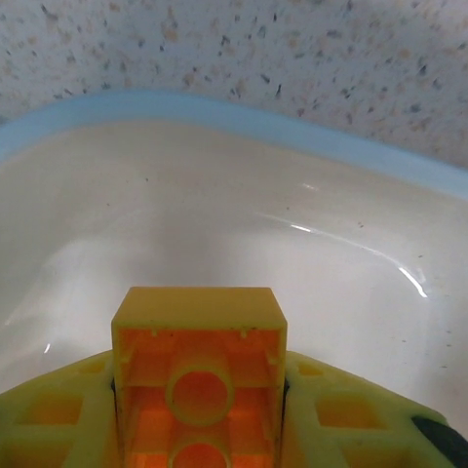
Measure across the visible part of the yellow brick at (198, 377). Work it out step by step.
Real size ≈ 3.1 cm
Edges: (114, 377), (285, 377)
Size in the image = 285 - 114 = 171 px
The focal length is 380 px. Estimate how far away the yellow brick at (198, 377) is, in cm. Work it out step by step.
Depth = focal length × real size / size in the image = 380 × 3.1 / 171 = 6.9 cm
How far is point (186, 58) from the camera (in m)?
0.128
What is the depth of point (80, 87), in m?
0.128
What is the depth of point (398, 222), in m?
0.118
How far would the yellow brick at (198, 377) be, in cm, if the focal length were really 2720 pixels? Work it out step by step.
Depth = focal length × real size / size in the image = 2720 × 3.1 / 171 = 49.3 cm
